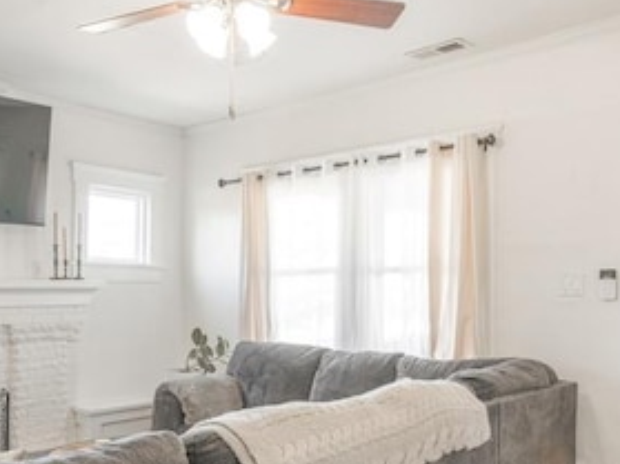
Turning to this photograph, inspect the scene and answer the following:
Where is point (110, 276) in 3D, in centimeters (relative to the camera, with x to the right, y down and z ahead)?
(-156, 35, 507)

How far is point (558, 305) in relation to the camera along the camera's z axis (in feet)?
12.4

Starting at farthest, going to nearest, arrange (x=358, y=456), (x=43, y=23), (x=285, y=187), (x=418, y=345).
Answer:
(x=285, y=187)
(x=418, y=345)
(x=43, y=23)
(x=358, y=456)

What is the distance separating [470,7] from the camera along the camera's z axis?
3.48 meters

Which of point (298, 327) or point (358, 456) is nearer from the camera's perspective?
point (358, 456)

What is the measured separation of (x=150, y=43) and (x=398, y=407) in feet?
8.32

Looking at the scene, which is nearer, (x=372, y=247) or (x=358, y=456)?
(x=358, y=456)

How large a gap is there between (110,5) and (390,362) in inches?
96.5

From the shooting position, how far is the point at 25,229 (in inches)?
179

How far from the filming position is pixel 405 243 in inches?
172

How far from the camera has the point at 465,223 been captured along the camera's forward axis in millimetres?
4030

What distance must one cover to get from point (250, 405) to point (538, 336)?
6.03 feet

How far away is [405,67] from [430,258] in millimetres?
1200

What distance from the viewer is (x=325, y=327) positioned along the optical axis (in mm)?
4727

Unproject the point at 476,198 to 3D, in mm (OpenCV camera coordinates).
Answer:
(949, -180, 4047)

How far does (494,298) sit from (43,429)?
3023 mm

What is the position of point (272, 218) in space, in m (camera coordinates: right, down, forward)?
(-0.30, -0.09, 5.07)

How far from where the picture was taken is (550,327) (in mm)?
3806

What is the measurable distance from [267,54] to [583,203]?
1.94 m

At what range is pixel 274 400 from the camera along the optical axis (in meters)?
4.26

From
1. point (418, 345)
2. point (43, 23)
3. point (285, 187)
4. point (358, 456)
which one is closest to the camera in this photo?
point (358, 456)

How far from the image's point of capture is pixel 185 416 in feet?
13.1

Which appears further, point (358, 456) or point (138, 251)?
point (138, 251)
